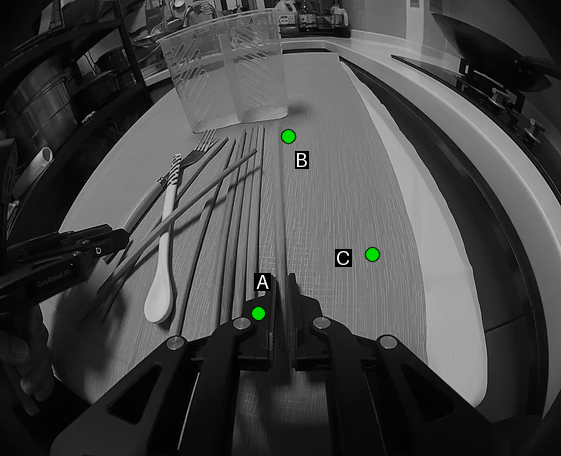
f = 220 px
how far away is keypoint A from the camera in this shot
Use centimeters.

Roughly 8.5 cm.

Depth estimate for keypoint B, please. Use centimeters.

Roughly 22.9 cm.

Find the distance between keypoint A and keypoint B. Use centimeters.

Roughly 20.2 cm.

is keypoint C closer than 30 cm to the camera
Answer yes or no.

Yes.

